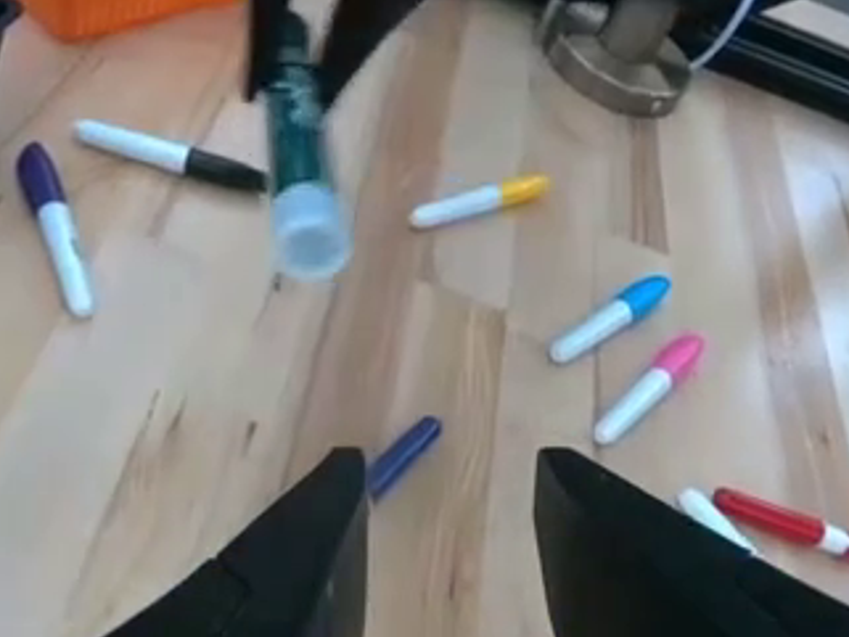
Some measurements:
Question for the scene: gripper goes 40 centimetres ahead in its facing direction — is the yellow-capped marker at <490, 199> still beyond it? True or false?
False

Is the pink marker at <678, 358> still farther away than 60 centimetres along the line the tool tip is pointing? True or false?
False

From the wrist camera, does the yellow-capped marker at <490, 199> show up left or right of the gripper?
Right

Tell me the sideways offset of the pink marker at <678, 358> relative to the end effector. A rough figure will do.
Right: 12 centimetres

